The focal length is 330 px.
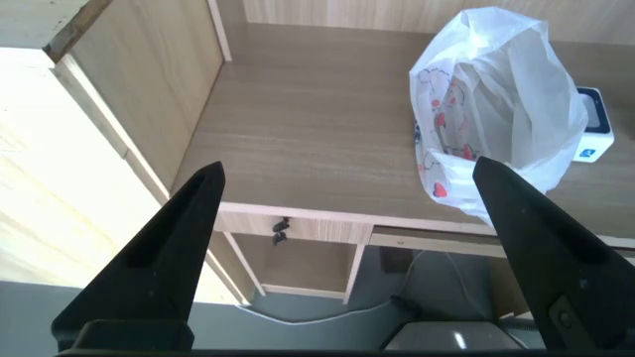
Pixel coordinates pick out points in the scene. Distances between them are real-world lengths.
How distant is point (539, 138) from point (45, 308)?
1512mm

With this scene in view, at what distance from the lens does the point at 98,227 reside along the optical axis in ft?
1.883

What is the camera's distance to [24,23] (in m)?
0.282

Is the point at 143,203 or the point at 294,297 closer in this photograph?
the point at 143,203

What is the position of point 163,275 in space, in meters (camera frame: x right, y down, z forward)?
(-0.039, 0.023, 0.085)

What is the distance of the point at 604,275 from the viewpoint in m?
0.073

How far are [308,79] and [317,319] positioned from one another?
0.766 meters

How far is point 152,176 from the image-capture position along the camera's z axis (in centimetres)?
43.9

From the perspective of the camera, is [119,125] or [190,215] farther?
[119,125]

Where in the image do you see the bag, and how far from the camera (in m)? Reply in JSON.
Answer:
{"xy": [497, 99], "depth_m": 0.568}

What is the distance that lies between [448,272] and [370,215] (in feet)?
2.624

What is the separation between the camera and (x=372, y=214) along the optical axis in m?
0.468

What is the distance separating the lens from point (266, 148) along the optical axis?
1.746 ft

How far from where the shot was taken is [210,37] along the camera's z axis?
579 mm

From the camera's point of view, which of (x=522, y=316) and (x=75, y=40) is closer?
(x=75, y=40)

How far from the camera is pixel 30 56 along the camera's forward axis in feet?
0.873

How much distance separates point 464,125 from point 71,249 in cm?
82.5

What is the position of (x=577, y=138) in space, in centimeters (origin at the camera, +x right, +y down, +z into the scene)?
(31.5, -5.7, 39.1)
